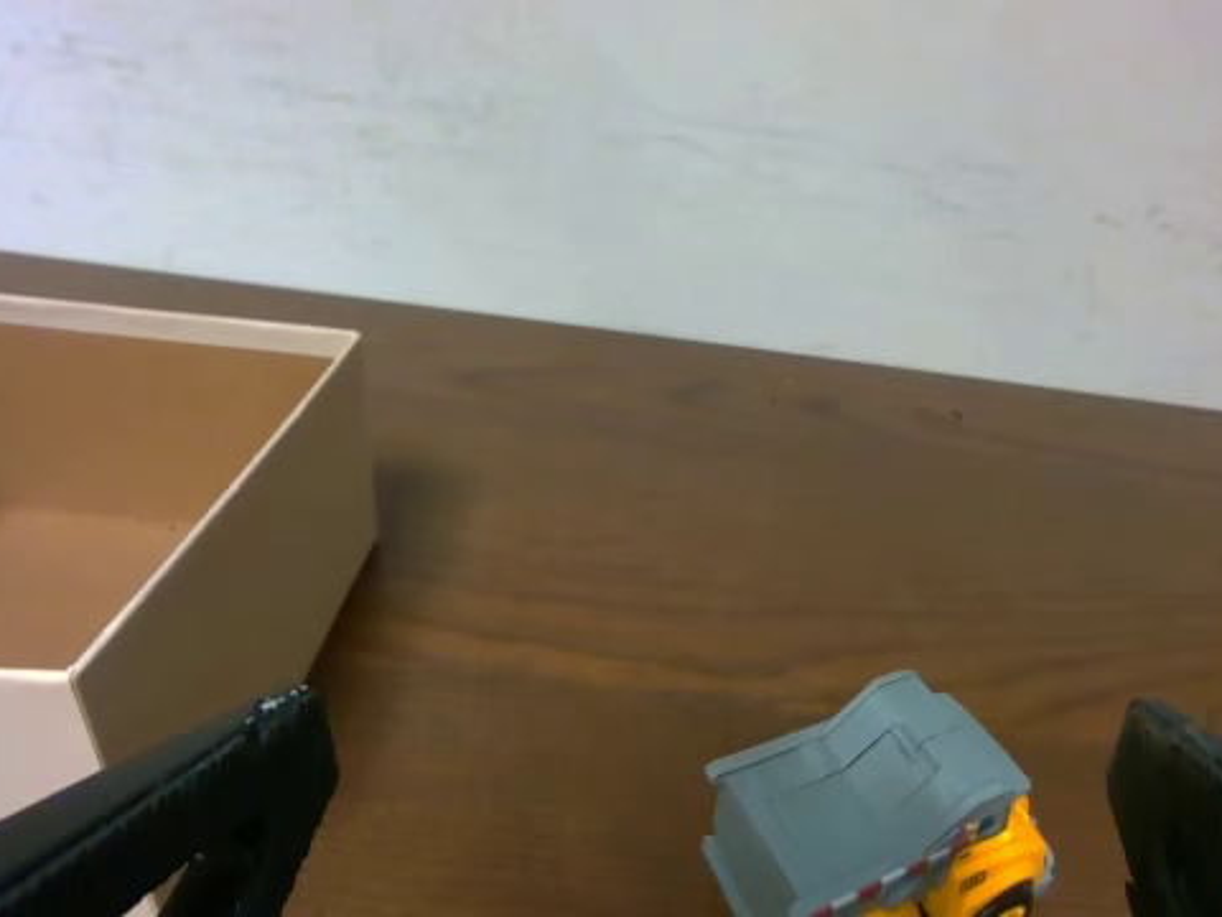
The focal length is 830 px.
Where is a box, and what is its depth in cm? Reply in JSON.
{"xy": [138, 467], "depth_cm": 35.3}
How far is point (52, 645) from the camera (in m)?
0.302
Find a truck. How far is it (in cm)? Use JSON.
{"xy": [874, 818], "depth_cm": 21.2}
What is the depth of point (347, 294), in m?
0.596
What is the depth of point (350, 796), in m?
0.269
